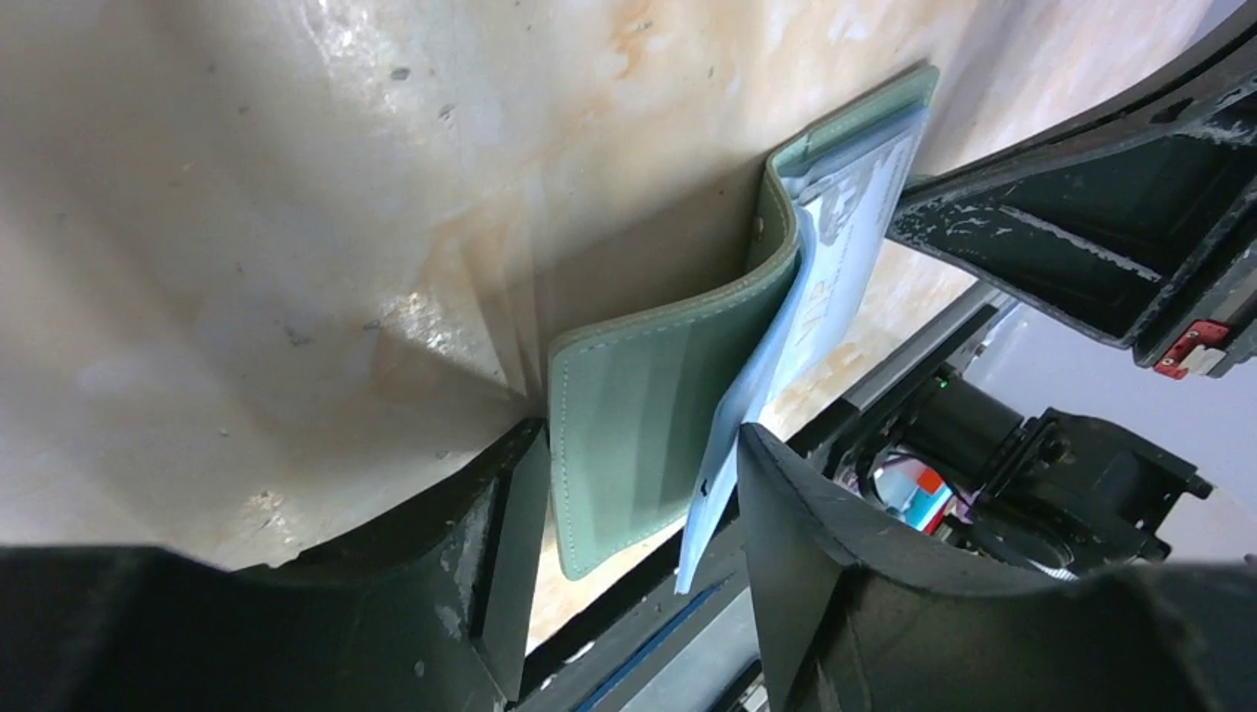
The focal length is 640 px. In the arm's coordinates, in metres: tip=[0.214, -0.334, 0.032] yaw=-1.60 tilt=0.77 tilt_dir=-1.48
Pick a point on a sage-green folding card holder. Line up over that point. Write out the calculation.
Sage-green folding card holder: at (652, 401)
Going straight down, the gripper lands at: (639, 439)
Gap right in the image ~ 0.004 m
Gap up in the image ~ 0.012 m
Image right, in the arm's axes = (cos(yaw), sin(yaw)) = (cos(-1.60), sin(-1.60)) = (-0.029, -1.000)
Image up, in the arm's axes = (-sin(yaw), cos(yaw)) = (1.000, -0.029)
Move = gap right * image right + gap up * image up = 0.004 * (-0.029, -1.000) + 0.012 * (1.000, -0.029) = (0.012, -0.004) m
New position = tip + move = (0.214, -0.334) + (0.012, -0.004) = (0.226, -0.338) m
Distance to move = sqrt(0.012**2 + (-0.004)**2) = 0.013 m
Lined up before the move (within 0.02 m)? 0.013 < 0.02, so yes
